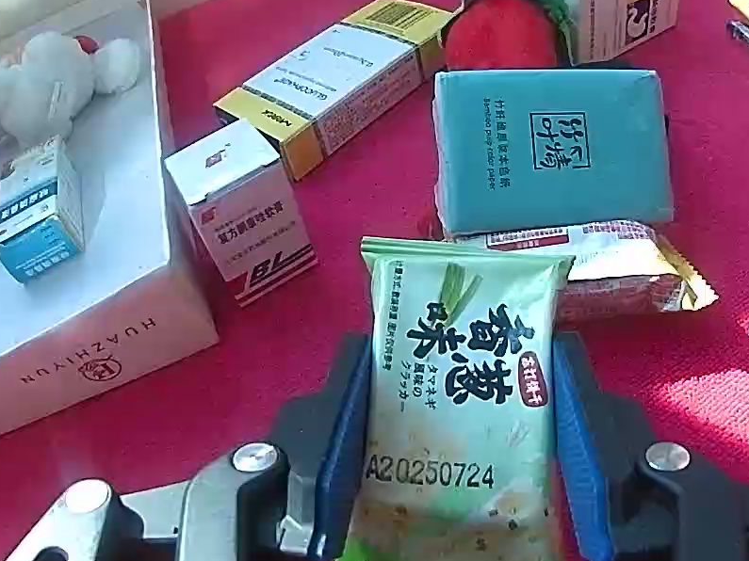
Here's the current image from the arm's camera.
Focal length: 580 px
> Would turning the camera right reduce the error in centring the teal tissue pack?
yes
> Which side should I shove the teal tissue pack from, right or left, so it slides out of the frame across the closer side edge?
left
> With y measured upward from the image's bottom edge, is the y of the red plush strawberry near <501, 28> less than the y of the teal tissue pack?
no
